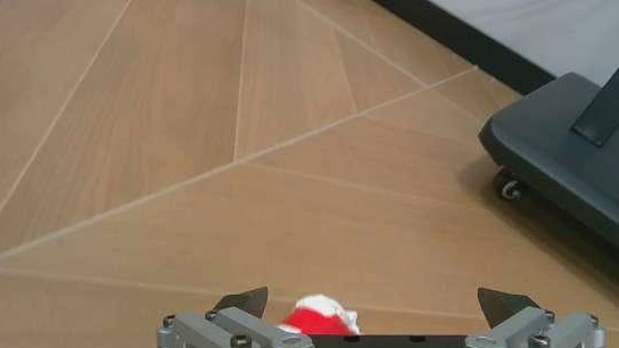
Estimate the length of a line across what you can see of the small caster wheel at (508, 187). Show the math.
Real size ≈ 3.7 cm
Opposite edges: (496, 176), (519, 198)
Size in the image = √((519 - 496)² + (198 - 176)²) = 32 px
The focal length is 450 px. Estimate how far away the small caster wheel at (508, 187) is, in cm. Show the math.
Depth = focal length × real size / size in the image = 450 × 3.7 / 32 = 52.0 cm
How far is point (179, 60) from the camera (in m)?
0.487
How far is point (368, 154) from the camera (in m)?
0.487
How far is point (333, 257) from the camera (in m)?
0.353
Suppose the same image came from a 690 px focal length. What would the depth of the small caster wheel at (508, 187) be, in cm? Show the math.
Depth = focal length × real size / size in the image = 690 × 3.7 / 32 = 79.8 cm
